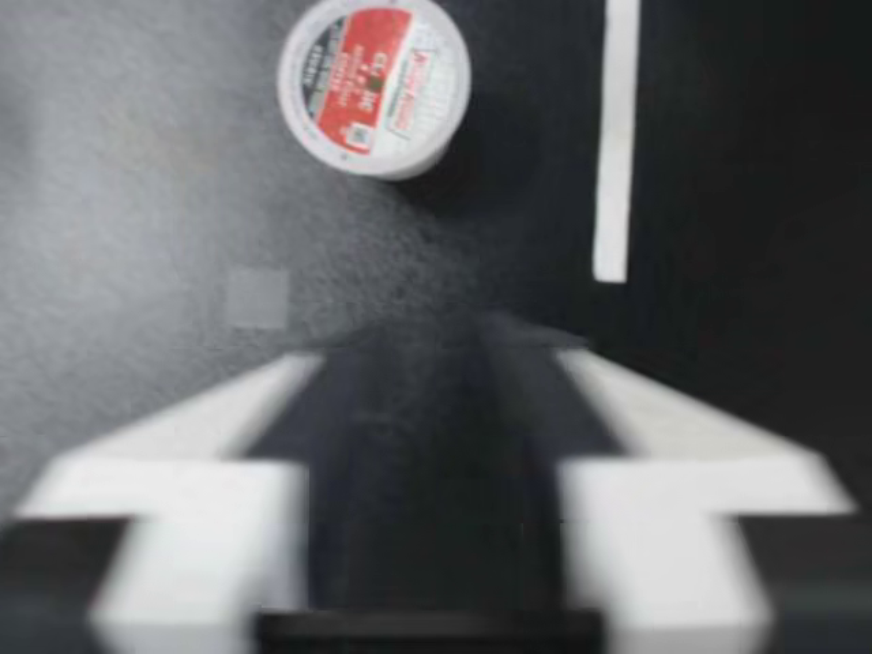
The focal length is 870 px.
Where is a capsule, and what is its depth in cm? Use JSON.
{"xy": [375, 85], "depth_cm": 22.7}
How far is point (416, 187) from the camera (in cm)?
26.1
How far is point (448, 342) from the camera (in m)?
0.259
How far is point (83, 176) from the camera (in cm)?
26.9
